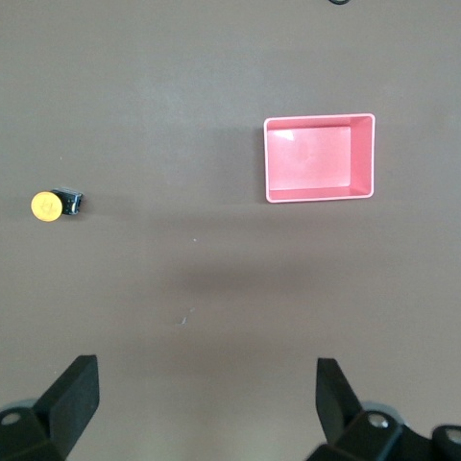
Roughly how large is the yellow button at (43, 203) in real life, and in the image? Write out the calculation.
True span ≈ 3.9 cm
Edges: (35, 195), (57, 217)
Apparent span = √((57 − 35)² + (217 − 195)²) = 31 px
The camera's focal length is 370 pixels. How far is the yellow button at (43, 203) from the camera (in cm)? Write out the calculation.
Depth = focal length × true span ÷ apparent span = 370 × 3.9 ÷ 31 = 46.5 cm
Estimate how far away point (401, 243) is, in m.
0.588
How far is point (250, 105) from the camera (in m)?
0.541
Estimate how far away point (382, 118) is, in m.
0.551
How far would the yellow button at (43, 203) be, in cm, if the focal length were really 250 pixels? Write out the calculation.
Depth = focal length × true span ÷ apparent span = 250 × 3.9 ÷ 31 = 31.5 cm
